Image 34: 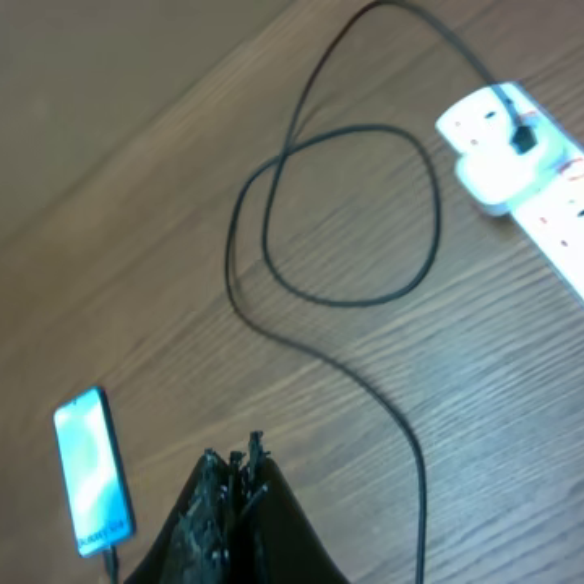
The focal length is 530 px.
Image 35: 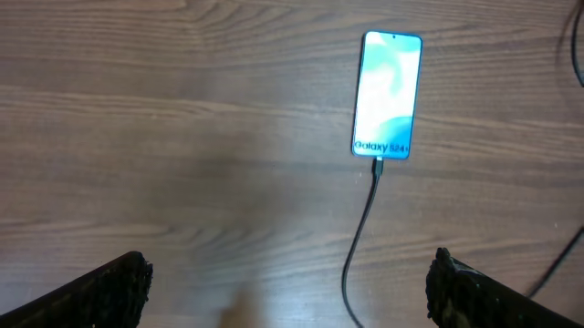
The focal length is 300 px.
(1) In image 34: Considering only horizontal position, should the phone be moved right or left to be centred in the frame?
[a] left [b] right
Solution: b
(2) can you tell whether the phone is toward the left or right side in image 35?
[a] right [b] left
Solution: a
